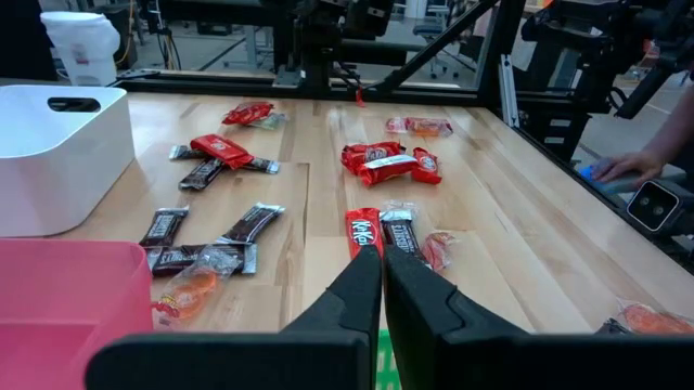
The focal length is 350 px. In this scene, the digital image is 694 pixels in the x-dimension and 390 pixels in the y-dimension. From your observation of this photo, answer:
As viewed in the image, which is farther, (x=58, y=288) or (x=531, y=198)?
(x=531, y=198)

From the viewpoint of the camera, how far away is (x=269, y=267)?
0.299m

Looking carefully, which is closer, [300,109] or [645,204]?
[645,204]

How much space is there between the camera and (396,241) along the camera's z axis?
0.310 meters

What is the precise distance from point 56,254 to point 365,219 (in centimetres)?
23.4

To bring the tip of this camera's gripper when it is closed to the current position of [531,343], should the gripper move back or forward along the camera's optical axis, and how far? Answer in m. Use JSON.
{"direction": "back", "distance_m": 0.075}

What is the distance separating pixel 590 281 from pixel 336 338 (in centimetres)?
35.4

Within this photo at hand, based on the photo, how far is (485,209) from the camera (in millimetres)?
400

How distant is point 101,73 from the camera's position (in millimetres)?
3295

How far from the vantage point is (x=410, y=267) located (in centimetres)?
8.7

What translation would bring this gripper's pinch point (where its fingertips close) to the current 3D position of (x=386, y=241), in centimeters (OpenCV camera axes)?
(2.3, 2.0, 20.9)

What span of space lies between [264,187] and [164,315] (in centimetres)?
18.6

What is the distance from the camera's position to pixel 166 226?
12.69 inches

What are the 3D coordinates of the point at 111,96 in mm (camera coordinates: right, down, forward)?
(-287, -122, 418)

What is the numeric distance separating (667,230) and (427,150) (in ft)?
0.953

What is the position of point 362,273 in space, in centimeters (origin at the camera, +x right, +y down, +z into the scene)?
(0.3, 1.8, 8.3)

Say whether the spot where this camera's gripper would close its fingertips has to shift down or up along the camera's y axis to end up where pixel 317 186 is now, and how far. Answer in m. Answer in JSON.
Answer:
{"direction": "up", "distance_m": 0.033}

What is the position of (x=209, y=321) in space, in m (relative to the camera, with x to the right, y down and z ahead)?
(-0.100, 0.087, 0.248)

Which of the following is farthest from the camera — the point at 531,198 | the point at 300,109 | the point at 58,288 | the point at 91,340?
the point at 300,109

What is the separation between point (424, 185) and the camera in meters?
0.434

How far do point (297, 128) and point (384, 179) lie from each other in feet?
0.674

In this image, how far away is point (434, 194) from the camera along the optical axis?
0.420 m

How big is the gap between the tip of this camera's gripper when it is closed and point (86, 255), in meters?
0.201

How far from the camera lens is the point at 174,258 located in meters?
0.284

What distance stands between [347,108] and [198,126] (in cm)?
26.4

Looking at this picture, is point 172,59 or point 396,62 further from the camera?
point 172,59

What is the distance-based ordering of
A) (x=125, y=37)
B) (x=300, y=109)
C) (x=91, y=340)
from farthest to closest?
1. (x=125, y=37)
2. (x=300, y=109)
3. (x=91, y=340)
